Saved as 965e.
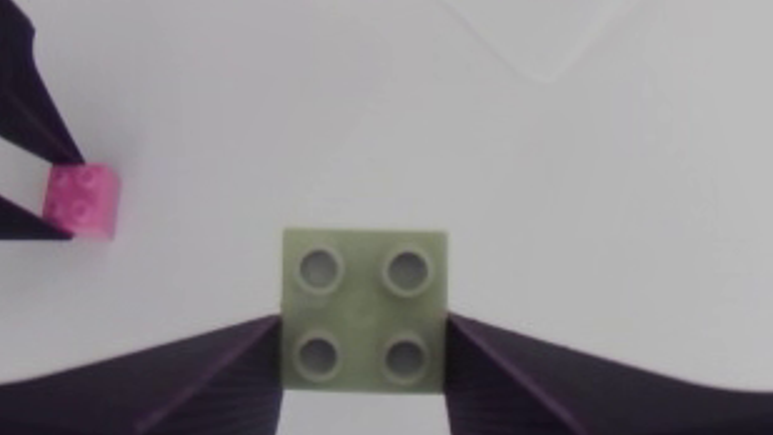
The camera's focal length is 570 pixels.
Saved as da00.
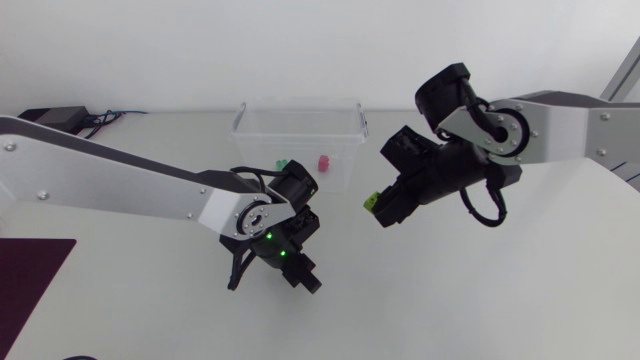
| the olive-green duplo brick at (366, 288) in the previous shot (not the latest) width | 30mm |
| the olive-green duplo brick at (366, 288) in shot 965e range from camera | 100mm |
